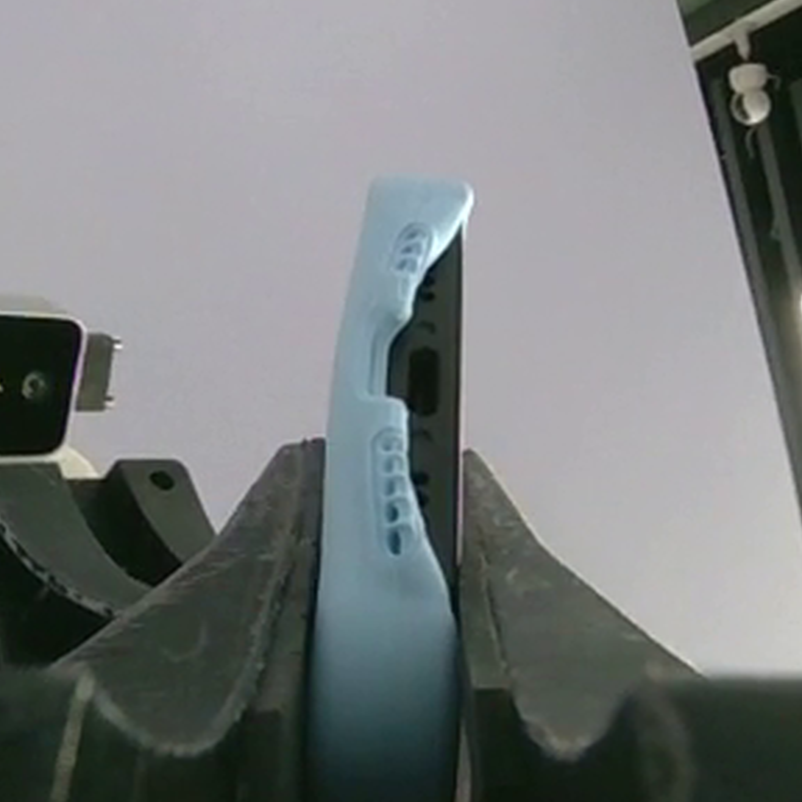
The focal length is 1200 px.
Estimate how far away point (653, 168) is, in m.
0.956
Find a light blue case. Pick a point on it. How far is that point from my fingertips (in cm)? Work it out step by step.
Where the fingertips would meet: pixel (389, 464), depth ~ 14.9 cm
Light blue case: pixel (380, 753), depth ~ 8.9 cm
Ahead = object depth - fingertip depth = 8.9 - 14.9 = -6.0 cm
Right of the fingertips ~ 0.0 cm
Down from the fingertips ~ 1.4 cm
Distance = sqrt(ahead**2 + right**2 + down**2) = sqrt((-6.0)**2 + 0.0**2 + 1.4**2) = 6.2 cm
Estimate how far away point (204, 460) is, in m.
0.846
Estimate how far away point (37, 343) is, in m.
0.335
